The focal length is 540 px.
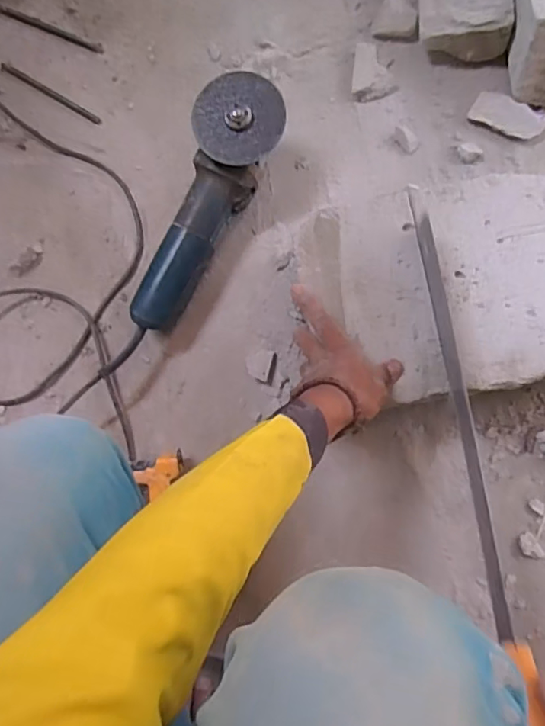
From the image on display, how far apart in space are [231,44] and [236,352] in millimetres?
385

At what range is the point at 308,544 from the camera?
596mm

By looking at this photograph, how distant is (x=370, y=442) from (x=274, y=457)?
28.5cm

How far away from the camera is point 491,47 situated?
60.5cm

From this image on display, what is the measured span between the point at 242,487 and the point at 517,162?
531 millimetres

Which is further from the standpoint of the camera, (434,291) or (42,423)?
(434,291)

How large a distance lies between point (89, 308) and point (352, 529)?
0.403 metres

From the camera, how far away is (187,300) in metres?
0.630

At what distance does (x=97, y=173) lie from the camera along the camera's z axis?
66.8cm

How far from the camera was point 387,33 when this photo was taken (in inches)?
25.18

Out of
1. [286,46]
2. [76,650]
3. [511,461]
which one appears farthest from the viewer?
[286,46]

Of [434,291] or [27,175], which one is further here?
[27,175]

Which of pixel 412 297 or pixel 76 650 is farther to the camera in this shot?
pixel 412 297

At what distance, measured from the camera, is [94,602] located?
0.719ft

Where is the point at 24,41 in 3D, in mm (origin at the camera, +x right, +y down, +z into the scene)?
(-323, -418, 702)

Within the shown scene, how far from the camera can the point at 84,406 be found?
2.077 feet

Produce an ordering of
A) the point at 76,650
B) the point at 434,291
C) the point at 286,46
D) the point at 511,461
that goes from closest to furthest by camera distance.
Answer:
the point at 76,650 → the point at 434,291 → the point at 511,461 → the point at 286,46

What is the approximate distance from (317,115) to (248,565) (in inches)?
21.21

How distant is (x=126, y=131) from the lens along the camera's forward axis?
672 mm

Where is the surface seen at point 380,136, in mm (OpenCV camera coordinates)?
(128, -268, 637)

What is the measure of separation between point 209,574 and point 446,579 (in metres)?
0.398

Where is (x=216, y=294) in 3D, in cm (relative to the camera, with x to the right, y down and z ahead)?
(-6.6, -8.1, 63.7)

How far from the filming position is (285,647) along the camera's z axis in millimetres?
200
